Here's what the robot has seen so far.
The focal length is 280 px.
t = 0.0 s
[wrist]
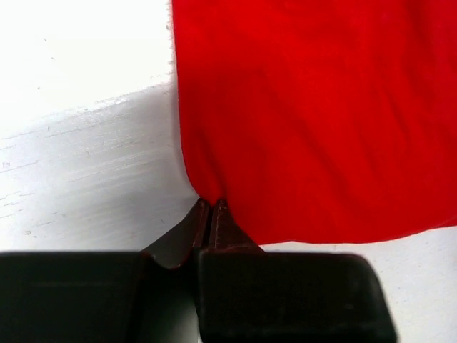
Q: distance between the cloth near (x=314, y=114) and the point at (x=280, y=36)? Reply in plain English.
4.2 centimeters
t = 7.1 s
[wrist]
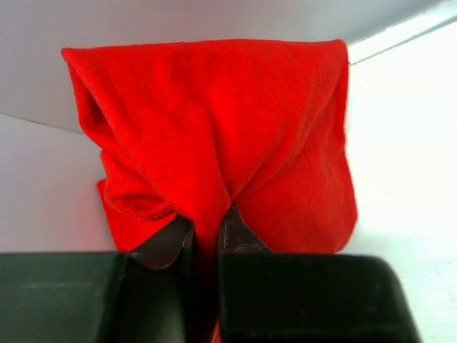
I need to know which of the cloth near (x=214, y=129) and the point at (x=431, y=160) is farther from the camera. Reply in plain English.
The more distant is the point at (x=431, y=160).
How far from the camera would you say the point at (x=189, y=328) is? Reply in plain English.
Somewhere near 7.9 centimeters.
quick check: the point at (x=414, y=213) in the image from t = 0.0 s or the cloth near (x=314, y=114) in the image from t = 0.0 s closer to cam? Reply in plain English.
That's the cloth near (x=314, y=114) in the image from t = 0.0 s.
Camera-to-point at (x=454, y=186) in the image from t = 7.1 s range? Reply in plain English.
Around 31.3 centimeters.
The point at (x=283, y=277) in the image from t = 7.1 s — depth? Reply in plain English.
I'd say 3.3 centimeters.
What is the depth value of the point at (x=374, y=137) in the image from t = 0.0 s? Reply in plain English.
Around 15.8 centimeters.
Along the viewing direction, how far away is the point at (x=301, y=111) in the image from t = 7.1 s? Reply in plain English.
17.5 centimeters, roughly.
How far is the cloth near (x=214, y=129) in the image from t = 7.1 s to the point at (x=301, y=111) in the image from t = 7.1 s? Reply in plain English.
I'd say 6.3 centimeters.
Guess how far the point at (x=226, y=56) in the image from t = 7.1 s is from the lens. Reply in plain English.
Approximately 16.1 centimeters.
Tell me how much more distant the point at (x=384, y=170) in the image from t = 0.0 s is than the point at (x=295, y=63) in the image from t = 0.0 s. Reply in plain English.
The point at (x=384, y=170) in the image from t = 0.0 s is 2.7 centimeters farther back.
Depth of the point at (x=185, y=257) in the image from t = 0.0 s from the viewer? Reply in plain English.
I'd say 7.5 centimeters.
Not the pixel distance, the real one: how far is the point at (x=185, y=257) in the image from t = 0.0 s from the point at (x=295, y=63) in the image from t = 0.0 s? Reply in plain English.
Straight line: 10.9 centimeters.
